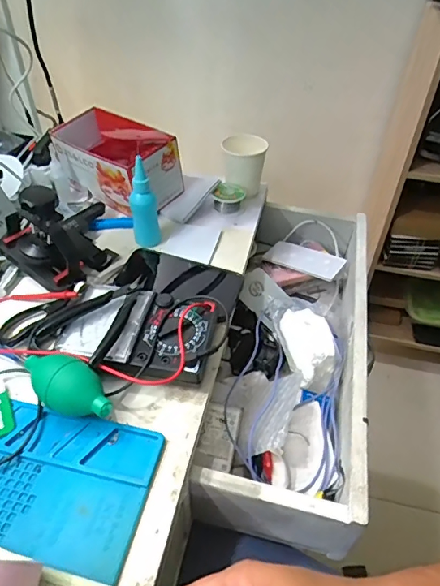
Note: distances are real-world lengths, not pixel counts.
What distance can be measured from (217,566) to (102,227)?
0.45 meters

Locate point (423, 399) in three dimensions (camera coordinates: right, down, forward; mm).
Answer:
(586, 308, 1305)

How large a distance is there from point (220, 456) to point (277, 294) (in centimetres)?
25.5

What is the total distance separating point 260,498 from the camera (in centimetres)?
40.6

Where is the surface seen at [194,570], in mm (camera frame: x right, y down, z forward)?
(-26, 278, 455)

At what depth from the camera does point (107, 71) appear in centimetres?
149.4

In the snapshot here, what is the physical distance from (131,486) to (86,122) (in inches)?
22.47

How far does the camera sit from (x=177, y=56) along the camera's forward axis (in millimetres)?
1453

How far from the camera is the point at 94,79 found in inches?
59.64

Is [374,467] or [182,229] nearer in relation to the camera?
[182,229]

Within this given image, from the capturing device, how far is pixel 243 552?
0.47 meters

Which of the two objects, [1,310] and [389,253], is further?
[389,253]

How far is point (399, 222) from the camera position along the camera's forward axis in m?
1.10

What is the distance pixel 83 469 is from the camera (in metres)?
0.39

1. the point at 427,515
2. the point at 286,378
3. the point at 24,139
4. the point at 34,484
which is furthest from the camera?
the point at 427,515

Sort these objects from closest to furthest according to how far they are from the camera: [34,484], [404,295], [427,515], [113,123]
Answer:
[34,484] → [113,123] → [427,515] → [404,295]

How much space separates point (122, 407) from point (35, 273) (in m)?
0.21

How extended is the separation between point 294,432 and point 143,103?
139.0cm

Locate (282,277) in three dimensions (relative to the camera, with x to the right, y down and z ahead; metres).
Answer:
(0.094, -0.023, 0.687)

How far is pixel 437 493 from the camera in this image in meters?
1.10

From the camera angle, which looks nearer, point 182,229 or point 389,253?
point 182,229

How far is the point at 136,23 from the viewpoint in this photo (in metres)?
1.38
